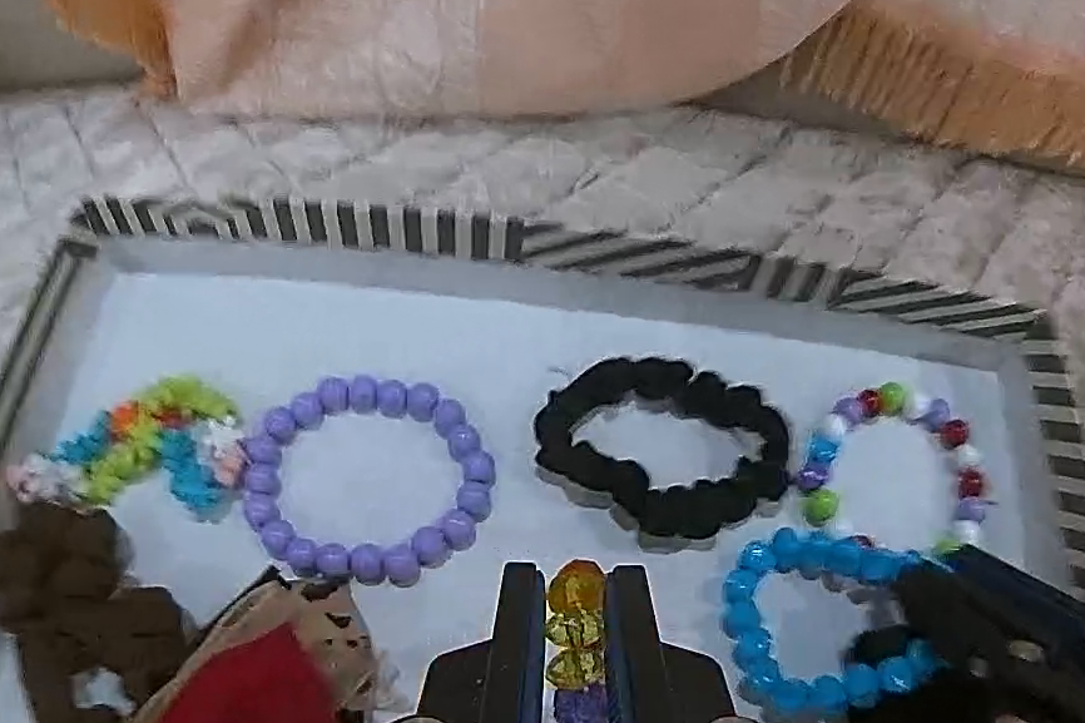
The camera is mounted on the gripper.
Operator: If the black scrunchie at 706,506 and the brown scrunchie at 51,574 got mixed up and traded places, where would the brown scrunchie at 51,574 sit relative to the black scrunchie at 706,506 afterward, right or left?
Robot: right
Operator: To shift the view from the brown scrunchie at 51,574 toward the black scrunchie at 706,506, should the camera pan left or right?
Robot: right
